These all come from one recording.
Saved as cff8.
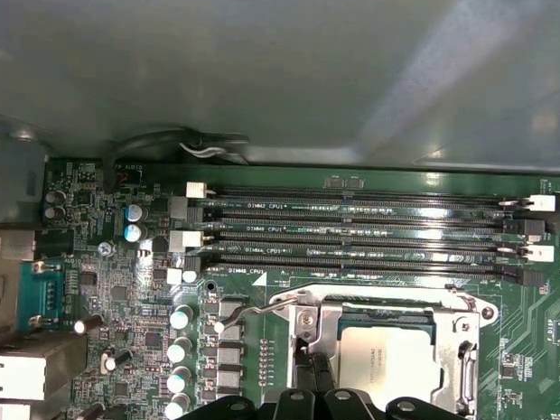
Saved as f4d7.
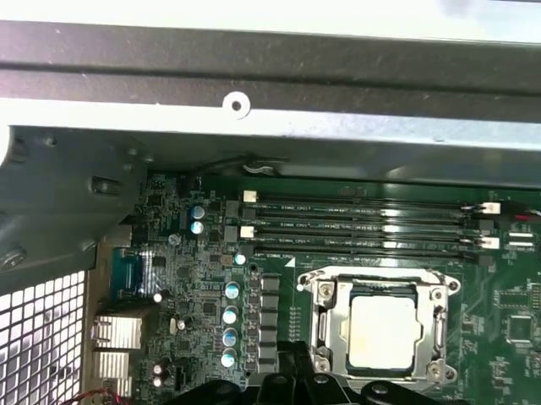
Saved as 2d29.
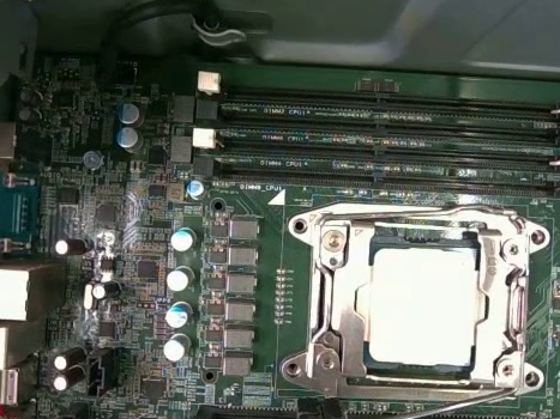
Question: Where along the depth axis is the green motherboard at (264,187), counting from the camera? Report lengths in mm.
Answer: 185 millimetres

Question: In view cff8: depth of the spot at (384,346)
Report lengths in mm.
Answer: 153 millimetres

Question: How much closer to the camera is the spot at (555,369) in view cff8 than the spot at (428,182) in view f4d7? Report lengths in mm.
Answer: 51 millimetres

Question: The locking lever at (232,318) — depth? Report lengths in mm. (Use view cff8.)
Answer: 160 millimetres

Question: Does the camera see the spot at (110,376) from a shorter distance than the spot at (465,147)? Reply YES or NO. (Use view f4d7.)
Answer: NO

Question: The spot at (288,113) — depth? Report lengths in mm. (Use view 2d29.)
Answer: 185 millimetres

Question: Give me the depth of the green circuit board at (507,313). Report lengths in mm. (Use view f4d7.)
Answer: 211 millimetres

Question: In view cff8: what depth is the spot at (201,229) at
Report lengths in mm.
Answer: 157 millimetres

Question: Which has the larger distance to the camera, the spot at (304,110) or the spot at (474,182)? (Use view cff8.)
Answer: the spot at (474,182)

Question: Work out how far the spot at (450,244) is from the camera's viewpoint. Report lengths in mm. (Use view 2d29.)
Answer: 180 millimetres

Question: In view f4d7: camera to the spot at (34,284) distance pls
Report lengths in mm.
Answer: 132 millimetres

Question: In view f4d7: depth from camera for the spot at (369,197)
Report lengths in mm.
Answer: 210 millimetres

